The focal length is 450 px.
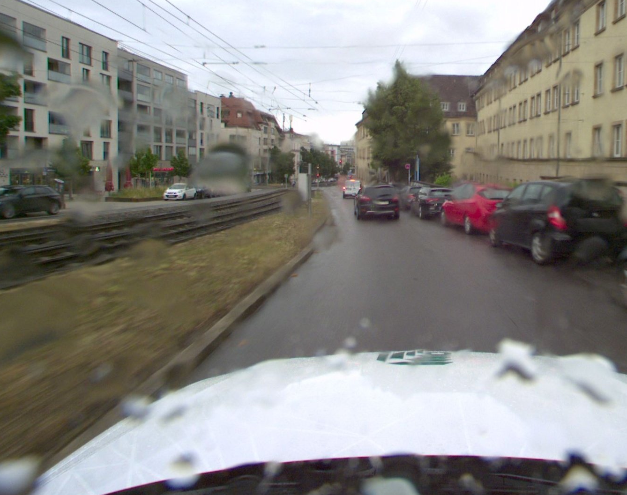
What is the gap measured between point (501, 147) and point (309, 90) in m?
33.5

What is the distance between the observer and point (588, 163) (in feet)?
84.0

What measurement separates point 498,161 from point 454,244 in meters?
45.9

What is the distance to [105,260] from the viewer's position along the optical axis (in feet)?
27.5

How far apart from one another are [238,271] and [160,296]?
157 centimetres

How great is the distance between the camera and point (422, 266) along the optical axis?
817 cm

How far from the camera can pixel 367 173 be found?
77.9 metres

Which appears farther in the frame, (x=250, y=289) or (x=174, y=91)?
(x=174, y=91)

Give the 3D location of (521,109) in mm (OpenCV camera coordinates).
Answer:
(21139, -13661, 41684)

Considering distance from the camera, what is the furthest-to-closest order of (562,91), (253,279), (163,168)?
(163,168), (562,91), (253,279)

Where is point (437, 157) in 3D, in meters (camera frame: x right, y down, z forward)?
(12.85, -9.10, 44.73)

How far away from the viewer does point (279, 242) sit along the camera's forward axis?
10.5 meters

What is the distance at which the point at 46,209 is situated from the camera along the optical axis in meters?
25.2

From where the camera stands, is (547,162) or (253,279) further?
(547,162)

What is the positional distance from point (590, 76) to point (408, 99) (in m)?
21.6

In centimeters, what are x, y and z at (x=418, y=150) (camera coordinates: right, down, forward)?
(1091, -976, 4500)

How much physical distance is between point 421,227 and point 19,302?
11812 millimetres

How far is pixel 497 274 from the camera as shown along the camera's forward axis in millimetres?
7143

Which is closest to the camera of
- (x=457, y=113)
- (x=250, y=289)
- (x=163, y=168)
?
(x=250, y=289)

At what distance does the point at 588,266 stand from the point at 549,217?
109 centimetres

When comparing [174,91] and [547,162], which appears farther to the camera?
[174,91]

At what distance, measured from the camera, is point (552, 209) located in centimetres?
734

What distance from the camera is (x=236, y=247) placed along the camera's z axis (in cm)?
973
